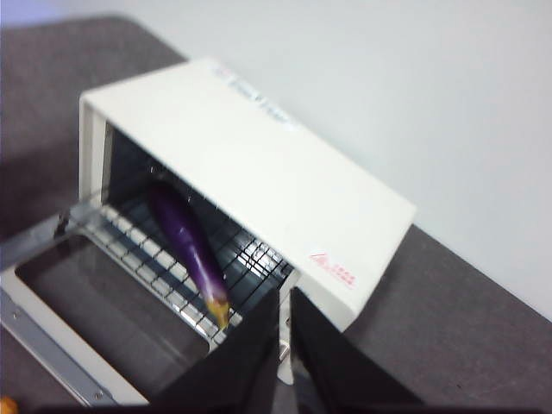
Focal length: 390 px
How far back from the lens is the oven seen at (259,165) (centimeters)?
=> Approximately 43.9 centimeters.
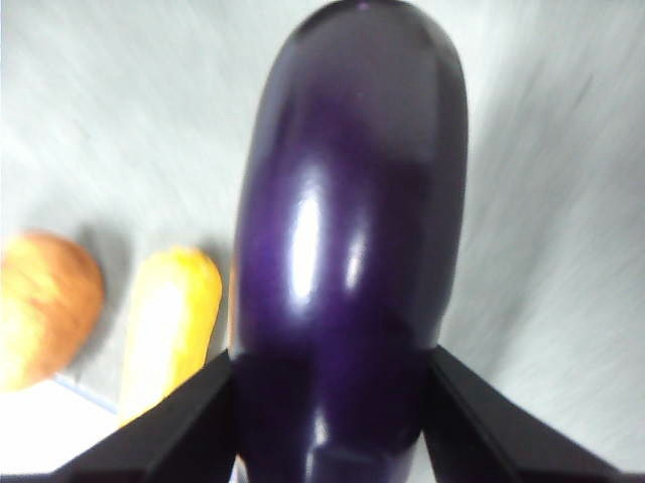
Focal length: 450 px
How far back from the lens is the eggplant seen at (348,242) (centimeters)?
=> Approximately 7.7 centimeters.
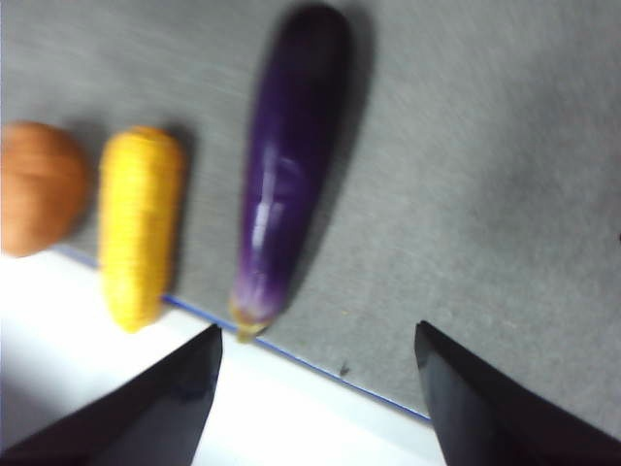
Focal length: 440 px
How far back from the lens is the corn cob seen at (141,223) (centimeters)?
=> Approximately 26.5 centimeters.
